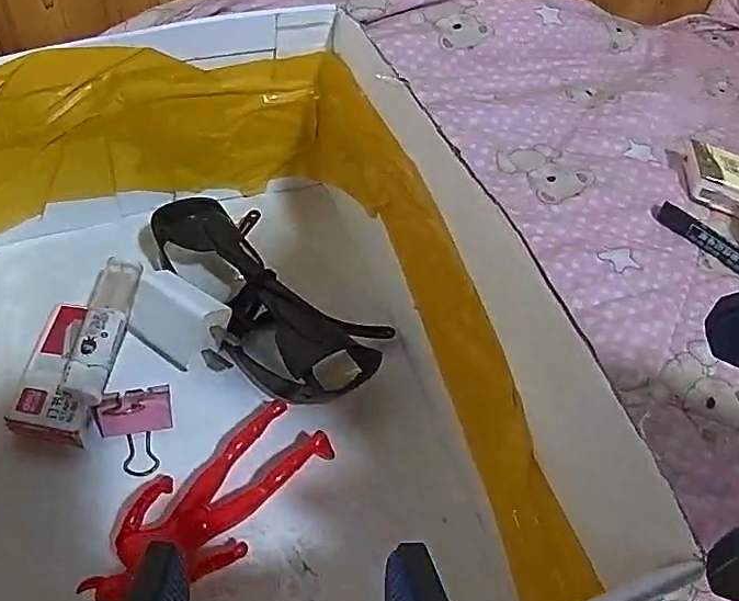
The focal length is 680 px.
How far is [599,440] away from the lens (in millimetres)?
182

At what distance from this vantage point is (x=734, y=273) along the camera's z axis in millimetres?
394

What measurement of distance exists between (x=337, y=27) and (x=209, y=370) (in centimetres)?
18.5

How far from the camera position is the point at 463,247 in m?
0.248

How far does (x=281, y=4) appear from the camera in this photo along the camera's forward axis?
487mm

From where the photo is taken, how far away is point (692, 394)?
326 mm

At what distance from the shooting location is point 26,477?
26.1 centimetres

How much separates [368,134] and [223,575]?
0.208 metres

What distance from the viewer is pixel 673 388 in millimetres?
328

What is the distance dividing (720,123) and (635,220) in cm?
20.0

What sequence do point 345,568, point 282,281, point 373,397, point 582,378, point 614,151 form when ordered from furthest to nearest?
point 614,151 → point 282,281 → point 373,397 → point 345,568 → point 582,378

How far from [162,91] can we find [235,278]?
0.347 ft

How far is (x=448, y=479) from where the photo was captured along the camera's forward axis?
0.931ft

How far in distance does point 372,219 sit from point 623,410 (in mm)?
203

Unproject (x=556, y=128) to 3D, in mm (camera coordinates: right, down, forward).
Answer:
(139, -128, 475)

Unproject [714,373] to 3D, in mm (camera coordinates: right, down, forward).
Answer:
(192, 34, 337)

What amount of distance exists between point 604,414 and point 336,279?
7.92 inches

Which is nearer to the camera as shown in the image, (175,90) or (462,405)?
(462,405)

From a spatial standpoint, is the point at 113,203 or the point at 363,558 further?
the point at 113,203

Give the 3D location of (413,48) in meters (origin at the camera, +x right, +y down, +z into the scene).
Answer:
(0.038, -0.196, 0.499)

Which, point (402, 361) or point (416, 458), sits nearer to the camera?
point (416, 458)

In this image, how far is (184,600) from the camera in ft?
0.362

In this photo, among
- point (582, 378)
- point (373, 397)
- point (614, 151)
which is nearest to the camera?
point (582, 378)
